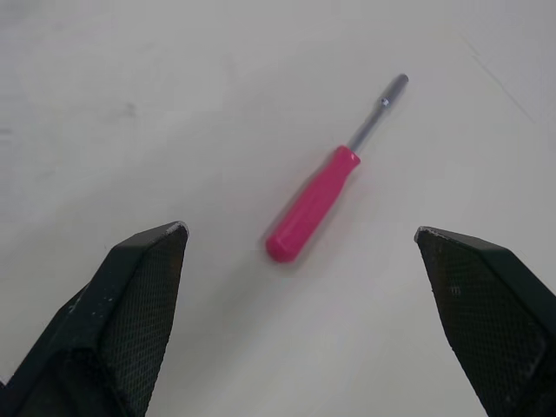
Between point x=488, y=81 and the screwdriver seen at x=316, y=195, which is nearer the lens?
screwdriver seen at x=316, y=195
Camera distance of point x=433, y=287? Answer in centimetres. No need to be exact. Digits only.
9
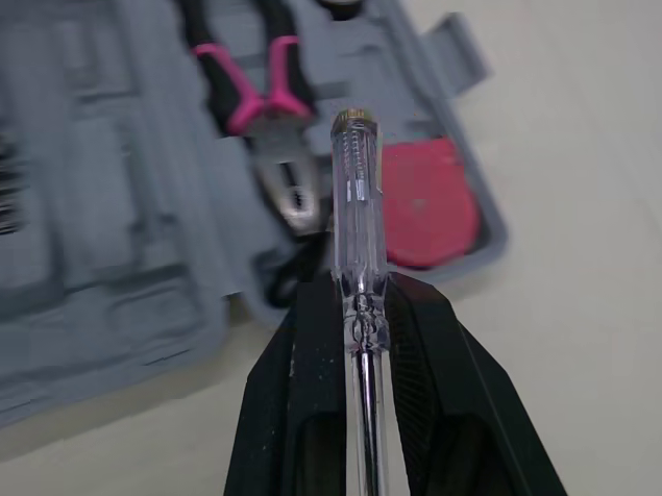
Between point x=378, y=203 and point x=122, y=267, which is nearer the lens?
point x=378, y=203
Camera distance of point x=51, y=473? Answer in centimetres. No need to be exact. Digits only.
13
